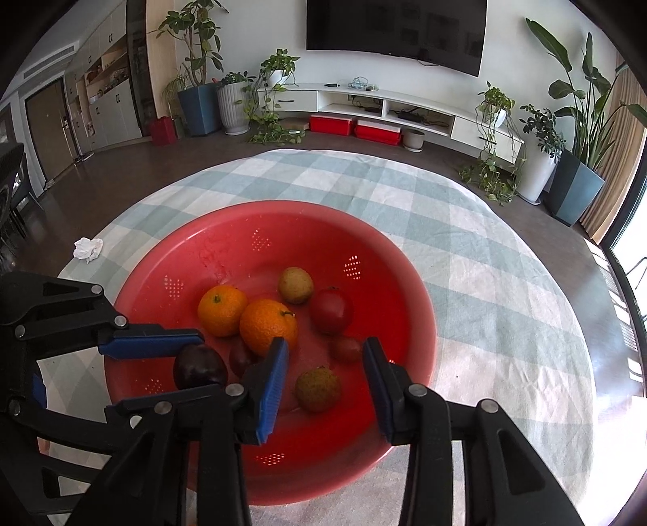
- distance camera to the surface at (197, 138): 1918 millimetres
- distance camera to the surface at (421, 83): 1352 millimetres
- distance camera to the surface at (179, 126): 1922 millimetres
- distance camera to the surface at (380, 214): 278 millimetres
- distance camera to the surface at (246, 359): 146 millimetres
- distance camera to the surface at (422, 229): 264 millimetres
